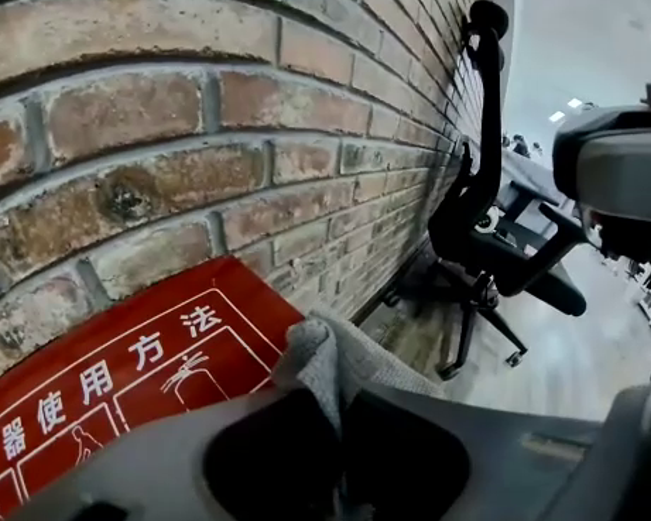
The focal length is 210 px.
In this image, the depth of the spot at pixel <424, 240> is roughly 125.5 centimetres.
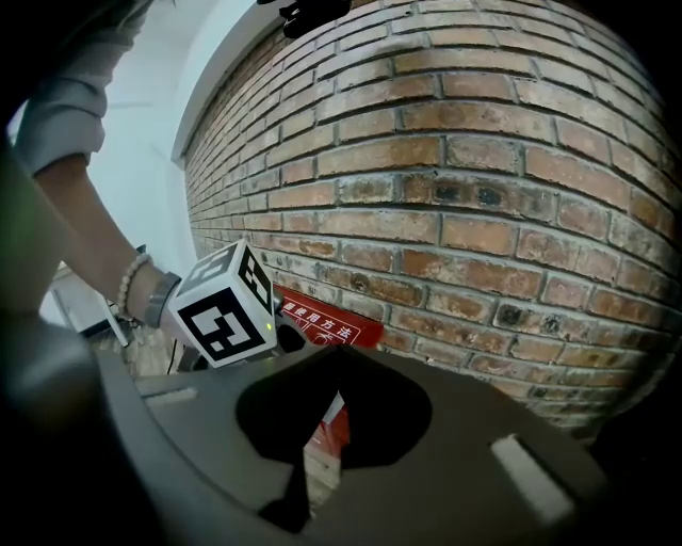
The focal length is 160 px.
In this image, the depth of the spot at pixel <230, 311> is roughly 9.6 centimetres.
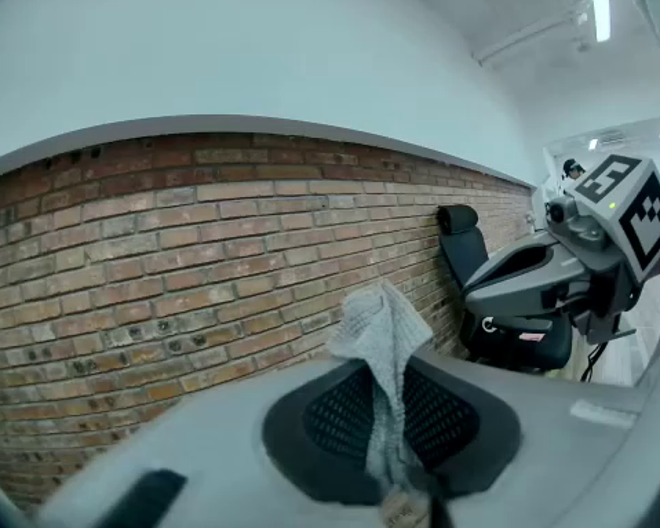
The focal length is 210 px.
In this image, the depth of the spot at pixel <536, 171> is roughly 205.0 centimetres.
